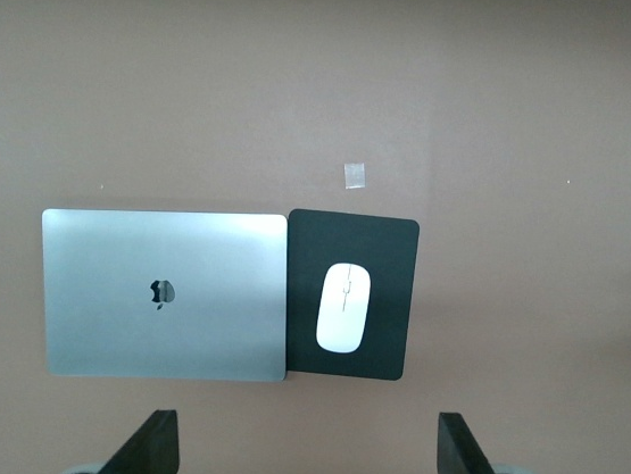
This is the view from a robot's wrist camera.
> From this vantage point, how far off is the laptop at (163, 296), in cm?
I'd estimate 54.7 centimetres.
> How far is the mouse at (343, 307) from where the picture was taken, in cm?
It's 53.1 centimetres away.
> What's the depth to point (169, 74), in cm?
That's 54.5 centimetres.
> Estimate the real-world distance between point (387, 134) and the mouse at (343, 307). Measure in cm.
Estimated: 21.6 centimetres.
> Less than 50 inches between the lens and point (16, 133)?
yep
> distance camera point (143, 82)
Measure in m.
Around 0.547 metres.
